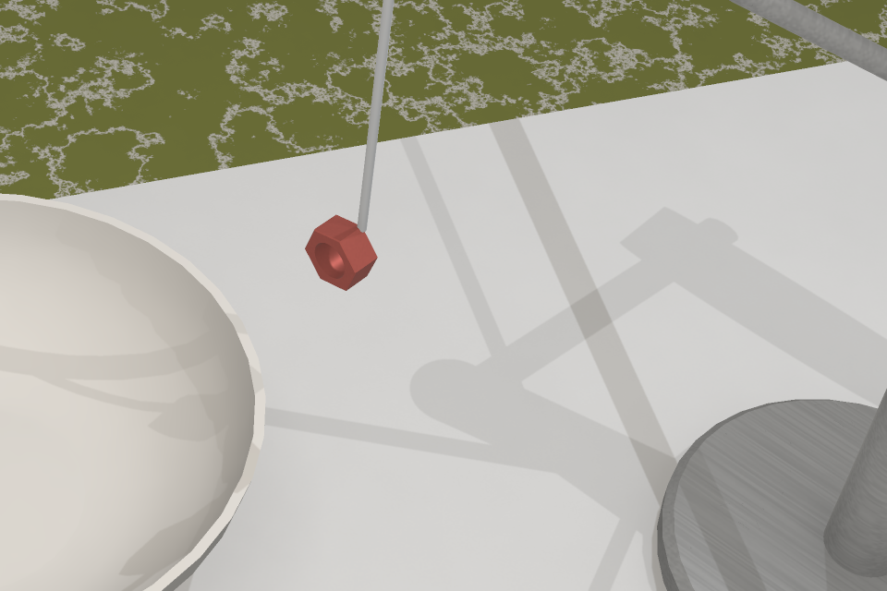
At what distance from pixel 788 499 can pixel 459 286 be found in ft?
0.454

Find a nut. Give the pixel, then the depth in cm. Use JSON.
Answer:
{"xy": [341, 252], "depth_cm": 46.4}

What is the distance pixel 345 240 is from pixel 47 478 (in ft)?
0.459

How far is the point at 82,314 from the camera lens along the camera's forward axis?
0.569 metres

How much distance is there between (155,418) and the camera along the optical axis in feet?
1.810

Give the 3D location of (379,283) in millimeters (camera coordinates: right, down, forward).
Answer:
(-22, -4, 621)

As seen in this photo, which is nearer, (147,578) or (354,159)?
(147,578)

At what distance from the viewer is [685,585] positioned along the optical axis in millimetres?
530

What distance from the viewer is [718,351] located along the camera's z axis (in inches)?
24.31

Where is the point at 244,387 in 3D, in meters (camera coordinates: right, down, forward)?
(-0.058, 0.027, 0.527)

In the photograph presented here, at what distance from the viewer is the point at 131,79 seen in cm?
166.9

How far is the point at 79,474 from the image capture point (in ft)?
1.784

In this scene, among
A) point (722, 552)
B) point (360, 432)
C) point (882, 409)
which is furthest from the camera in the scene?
point (360, 432)

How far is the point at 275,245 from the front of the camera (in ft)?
2.062

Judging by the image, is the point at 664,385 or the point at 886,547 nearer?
the point at 886,547

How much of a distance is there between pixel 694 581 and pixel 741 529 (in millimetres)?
26

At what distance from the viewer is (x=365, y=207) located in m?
0.461

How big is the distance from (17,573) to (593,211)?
25.3 cm
